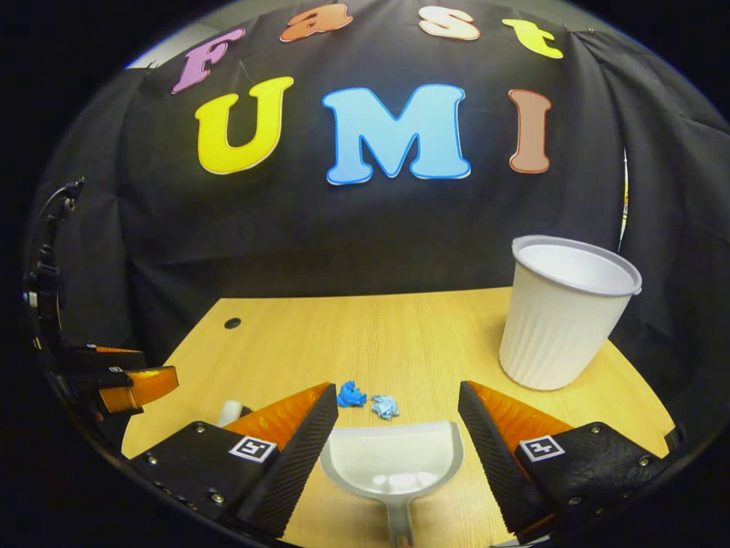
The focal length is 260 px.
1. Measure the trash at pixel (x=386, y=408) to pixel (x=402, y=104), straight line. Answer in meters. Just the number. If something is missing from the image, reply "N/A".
0.688
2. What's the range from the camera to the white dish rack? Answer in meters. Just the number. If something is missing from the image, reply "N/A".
N/A
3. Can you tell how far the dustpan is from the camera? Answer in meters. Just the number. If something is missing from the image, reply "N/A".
0.241
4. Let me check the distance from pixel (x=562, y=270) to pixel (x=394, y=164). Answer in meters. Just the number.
0.432
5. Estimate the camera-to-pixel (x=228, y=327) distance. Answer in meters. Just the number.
0.585
